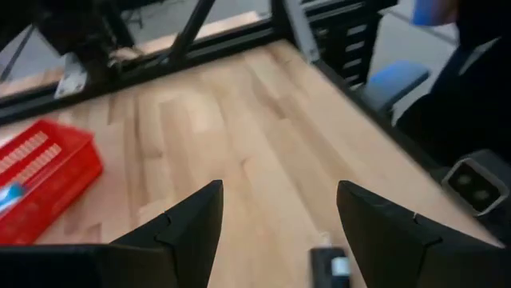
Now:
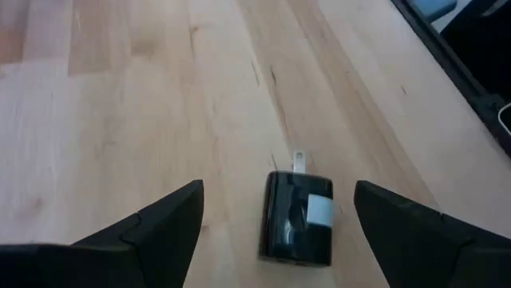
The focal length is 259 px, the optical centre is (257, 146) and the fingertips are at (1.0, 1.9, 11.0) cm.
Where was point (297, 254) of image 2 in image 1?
out of view
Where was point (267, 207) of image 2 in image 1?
[314, 274]
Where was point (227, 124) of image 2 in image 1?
[275, 219]
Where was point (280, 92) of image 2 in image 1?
[305, 194]
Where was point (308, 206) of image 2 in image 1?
[333, 265]
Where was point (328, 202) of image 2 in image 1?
[344, 260]
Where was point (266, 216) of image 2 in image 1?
[315, 280]
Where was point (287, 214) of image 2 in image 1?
[324, 273]
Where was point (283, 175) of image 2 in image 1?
[319, 250]
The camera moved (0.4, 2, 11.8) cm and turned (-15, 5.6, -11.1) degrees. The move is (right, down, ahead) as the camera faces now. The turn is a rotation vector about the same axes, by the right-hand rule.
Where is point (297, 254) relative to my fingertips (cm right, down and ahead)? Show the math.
Match in image 1: out of view, so can't triangulate
Depth by eye ≈ 10.6 cm
Right of the camera = (x − centre x) × depth / focal length = (297 − 257) × 10.6 / 259 = 1.6 cm
Down from the camera = (y − centre y) × depth / focal length = (254 − 146) × 10.6 / 259 = 4.4 cm
From the fingertips = (right, down, depth) − fingertips = (1.6, 4.4, 10.6) − (1.0, 1.9, 11.0) = (0.6, 2.5, -0.4) cm
Between the fingers? no
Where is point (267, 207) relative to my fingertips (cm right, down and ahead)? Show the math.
Match in image 1: (314, 274)
Lens distortion: small
Corrected for the turn = (314, 274) rotated by (15, -5.6, 11.1) degrees = (267, 202)
Parallax in y = 202 − 207 = -5 px, too small to triangulate
Depth by eye ≈ 11.6 cm
Right of the camera = (x − centre x) × depth / focal length = (267 − 257) × 11.6 / 259 = 0.4 cm
Down from the camera = (y − centre y) × depth / focal length = (207 − 146) × 11.6 / 259 = 2.7 cm
From the fingertips = (right, down, depth) − fingertips = (0.4, 2.7, 11.6) − (1.0, 1.9, 11.0) = (-0.6, 0.8, 0.6) cm
Between the fingers? maybe
